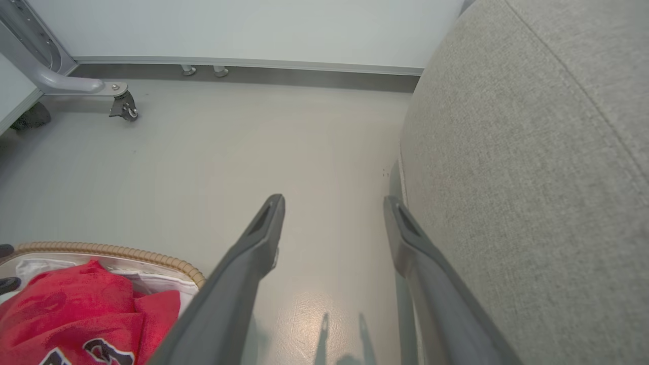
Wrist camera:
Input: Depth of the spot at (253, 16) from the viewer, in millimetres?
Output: 544mm
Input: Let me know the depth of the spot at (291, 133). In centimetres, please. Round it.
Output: 60cm
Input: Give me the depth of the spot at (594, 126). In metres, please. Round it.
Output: 0.13m
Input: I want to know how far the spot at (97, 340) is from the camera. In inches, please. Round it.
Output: 9in
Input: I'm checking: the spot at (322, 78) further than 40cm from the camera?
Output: yes
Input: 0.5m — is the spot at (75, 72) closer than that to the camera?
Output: no
